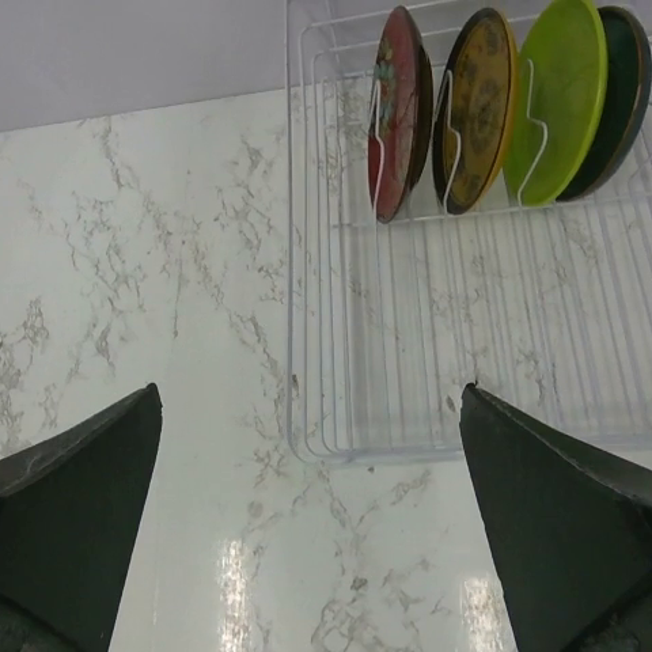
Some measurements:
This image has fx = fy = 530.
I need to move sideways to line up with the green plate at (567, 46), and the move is 18.1 centimeters to the right.
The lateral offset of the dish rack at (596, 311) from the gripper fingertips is 22.8 centimeters to the right.
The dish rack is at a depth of 42.1 centimeters.
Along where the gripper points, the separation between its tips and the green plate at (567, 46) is 30.8 centimeters.
